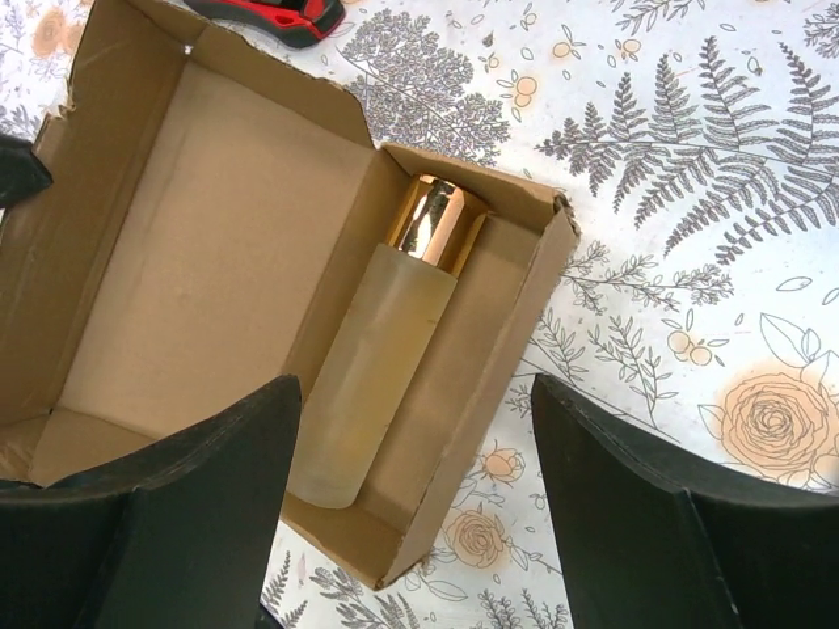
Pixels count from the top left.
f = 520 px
Am I, at my fingertips, closer than 7cm to the gold cap?
no
How far does the arm still need to advance before the fingertips are even with the bottle? Reply in plain English.
The bottle lies ahead of the gripper tips, along the gripper axis, by 5.8cm.
How far should you strafe to line up with the bottle? Reply in plain English.
For the fingers to line up with the bottle, the hand should shift 2.0cm to the left.
